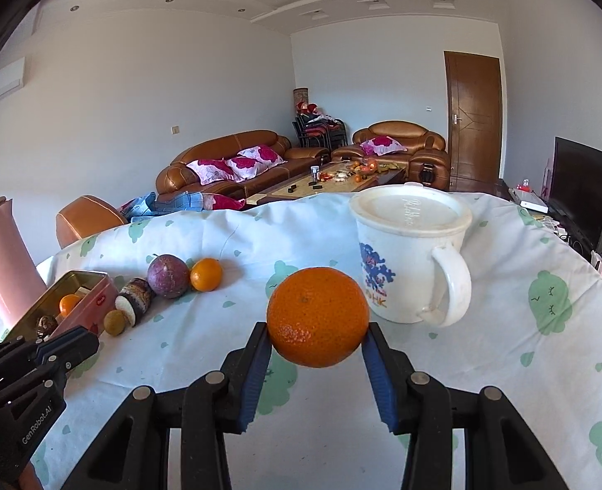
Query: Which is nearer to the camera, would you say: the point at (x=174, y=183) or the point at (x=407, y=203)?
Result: The point at (x=407, y=203)
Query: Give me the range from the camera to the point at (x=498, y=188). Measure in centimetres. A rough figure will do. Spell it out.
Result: Two hundred ninety-nine centimetres
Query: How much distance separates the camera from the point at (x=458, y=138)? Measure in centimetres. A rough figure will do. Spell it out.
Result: Three hundred nineteen centimetres
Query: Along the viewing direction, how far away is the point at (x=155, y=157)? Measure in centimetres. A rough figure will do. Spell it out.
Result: Two hundred thirty-six centimetres
